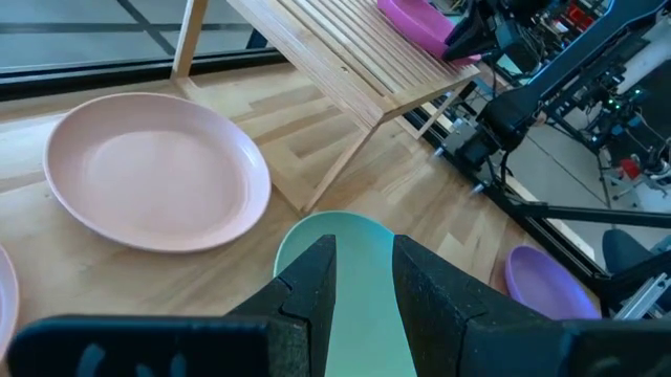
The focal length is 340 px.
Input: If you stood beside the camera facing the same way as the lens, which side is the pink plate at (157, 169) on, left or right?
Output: left
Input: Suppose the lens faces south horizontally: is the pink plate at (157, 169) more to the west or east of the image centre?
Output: east
